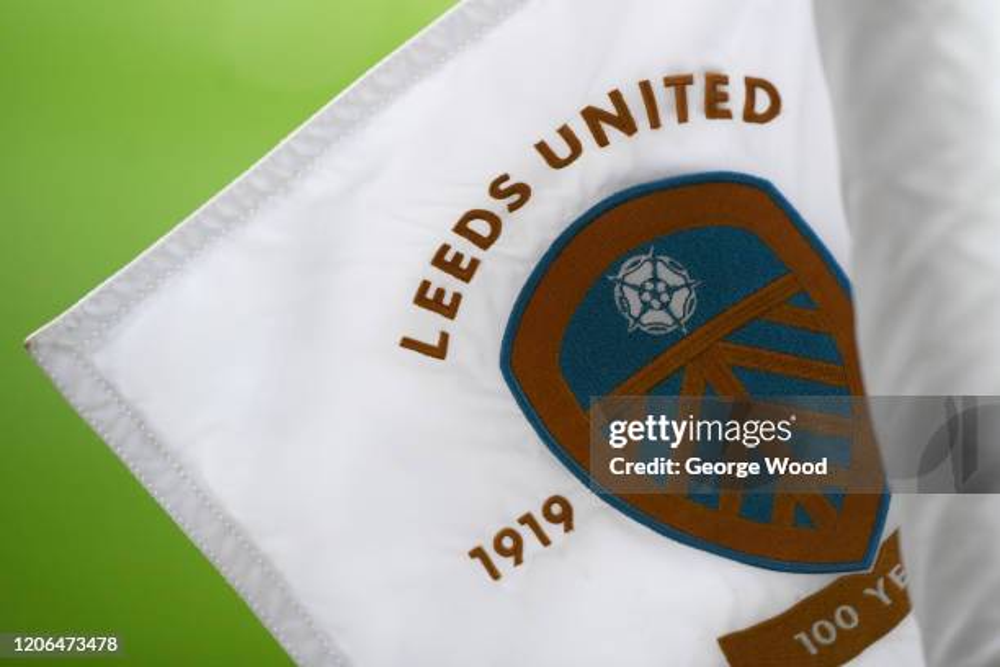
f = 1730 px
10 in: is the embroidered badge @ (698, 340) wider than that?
No.
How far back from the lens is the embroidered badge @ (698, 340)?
The camera is 24.4 in from the embroidered badge @ (698, 340).
